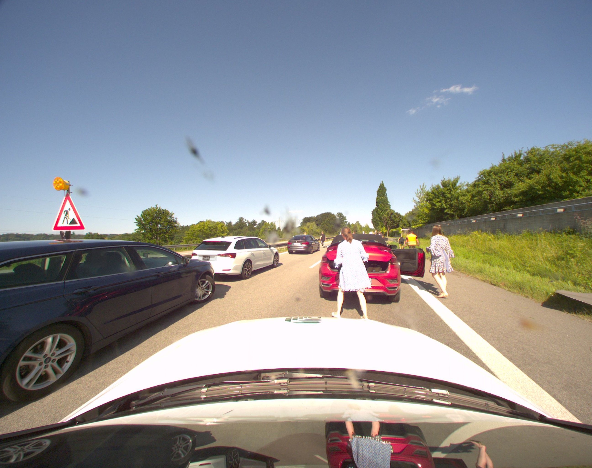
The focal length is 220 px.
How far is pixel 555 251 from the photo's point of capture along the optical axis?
28.1ft

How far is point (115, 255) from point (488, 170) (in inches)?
845

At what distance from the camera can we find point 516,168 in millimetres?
15341

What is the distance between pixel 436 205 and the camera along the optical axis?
25619 millimetres

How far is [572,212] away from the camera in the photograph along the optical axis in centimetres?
958

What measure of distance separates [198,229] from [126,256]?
43104 millimetres

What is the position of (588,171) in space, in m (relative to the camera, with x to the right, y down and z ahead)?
(13.56, -2.86, 10.41)

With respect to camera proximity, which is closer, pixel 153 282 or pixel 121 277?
pixel 121 277

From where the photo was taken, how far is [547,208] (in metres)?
10.7

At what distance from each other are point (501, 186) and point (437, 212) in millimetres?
8615

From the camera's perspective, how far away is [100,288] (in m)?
2.70

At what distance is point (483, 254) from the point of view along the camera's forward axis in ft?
40.6

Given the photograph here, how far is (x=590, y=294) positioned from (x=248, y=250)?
31.2ft

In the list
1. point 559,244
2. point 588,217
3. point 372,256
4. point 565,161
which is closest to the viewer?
point 372,256

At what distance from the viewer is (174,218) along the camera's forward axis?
119 ft

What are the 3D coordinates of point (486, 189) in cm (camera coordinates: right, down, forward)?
(1375, -318, 1637)

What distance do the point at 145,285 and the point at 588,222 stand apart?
45.4 ft

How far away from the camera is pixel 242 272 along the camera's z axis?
737 centimetres

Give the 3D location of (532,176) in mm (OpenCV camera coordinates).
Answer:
(14237, -3416, 13584)

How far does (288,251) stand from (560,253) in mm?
15193

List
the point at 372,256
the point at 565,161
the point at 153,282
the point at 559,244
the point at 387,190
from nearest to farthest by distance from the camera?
the point at 153,282
the point at 372,256
the point at 559,244
the point at 565,161
the point at 387,190

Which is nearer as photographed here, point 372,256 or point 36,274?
point 36,274

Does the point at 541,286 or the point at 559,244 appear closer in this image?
the point at 541,286
